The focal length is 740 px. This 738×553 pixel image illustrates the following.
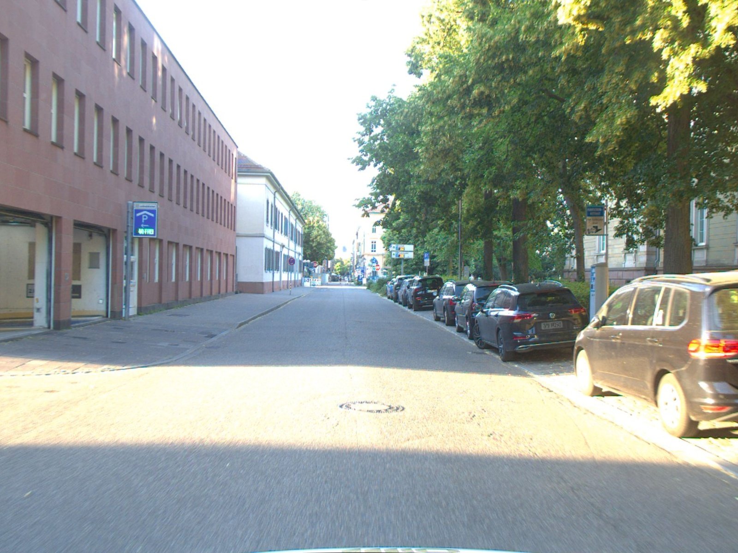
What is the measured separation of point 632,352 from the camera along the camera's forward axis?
29.5 feet

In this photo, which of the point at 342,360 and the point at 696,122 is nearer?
the point at 342,360

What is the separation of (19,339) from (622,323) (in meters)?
11.5

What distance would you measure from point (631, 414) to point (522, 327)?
18.0ft

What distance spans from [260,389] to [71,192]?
32.8 feet

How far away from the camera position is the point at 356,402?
352 inches

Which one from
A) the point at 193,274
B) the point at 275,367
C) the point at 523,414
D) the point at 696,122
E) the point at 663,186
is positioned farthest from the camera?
the point at 193,274

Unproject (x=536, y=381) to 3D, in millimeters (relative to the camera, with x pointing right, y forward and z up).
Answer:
(2673, 11910, -1603)

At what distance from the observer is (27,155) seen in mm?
14954

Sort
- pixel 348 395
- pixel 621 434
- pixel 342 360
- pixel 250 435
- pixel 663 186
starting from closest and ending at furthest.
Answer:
pixel 250 435, pixel 621 434, pixel 348 395, pixel 342 360, pixel 663 186

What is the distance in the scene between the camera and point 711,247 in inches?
1534

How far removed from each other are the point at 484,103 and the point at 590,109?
2103 millimetres

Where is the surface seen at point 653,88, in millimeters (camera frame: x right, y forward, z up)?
(5621, 14739, 3539)

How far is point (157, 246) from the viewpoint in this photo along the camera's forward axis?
27.3 meters

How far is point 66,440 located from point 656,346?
6.15 m

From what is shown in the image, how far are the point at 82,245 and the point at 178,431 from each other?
16.0m

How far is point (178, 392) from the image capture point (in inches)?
372

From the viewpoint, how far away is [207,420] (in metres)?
7.65

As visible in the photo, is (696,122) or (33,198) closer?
(33,198)

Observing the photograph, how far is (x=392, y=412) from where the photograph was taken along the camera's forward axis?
8.29 m

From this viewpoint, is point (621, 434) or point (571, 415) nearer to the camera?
point (621, 434)

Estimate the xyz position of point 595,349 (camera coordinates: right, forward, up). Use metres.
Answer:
(3.06, 10.09, -0.94)

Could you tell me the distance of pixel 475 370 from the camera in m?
13.0
